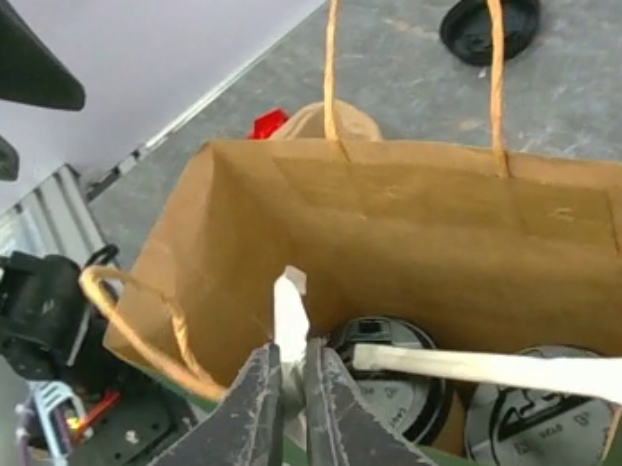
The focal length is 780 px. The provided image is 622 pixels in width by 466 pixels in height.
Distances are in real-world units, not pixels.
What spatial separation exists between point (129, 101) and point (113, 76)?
38 mm

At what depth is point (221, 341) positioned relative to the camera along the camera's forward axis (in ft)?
1.283

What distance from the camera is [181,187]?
373mm

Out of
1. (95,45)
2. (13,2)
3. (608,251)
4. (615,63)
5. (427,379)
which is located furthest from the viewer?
(95,45)

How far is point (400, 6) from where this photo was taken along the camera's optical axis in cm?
80.2

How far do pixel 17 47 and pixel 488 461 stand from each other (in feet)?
1.029

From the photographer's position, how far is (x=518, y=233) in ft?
1.088

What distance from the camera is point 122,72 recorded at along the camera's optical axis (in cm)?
88.3

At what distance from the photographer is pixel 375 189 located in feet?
1.154

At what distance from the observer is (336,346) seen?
44.1 cm

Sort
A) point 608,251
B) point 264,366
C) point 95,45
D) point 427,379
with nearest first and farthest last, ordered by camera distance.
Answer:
1. point 264,366
2. point 608,251
3. point 427,379
4. point 95,45

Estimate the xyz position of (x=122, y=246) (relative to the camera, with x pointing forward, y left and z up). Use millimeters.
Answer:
(790, 192, -14)

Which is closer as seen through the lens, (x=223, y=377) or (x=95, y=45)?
(x=223, y=377)

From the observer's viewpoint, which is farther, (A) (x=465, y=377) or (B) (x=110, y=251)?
(B) (x=110, y=251)

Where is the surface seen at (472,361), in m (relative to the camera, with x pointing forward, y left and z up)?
(0.320, -0.067, -0.053)

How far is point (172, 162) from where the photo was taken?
828mm

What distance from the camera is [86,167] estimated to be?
93.0cm

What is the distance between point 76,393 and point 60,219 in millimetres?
265

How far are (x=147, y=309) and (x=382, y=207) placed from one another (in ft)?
0.387

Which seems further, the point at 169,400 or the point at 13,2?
the point at 13,2

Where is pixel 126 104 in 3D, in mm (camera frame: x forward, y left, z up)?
(907, 215, 148)

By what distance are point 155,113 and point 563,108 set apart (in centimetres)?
49.1

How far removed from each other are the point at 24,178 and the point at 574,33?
0.615 meters
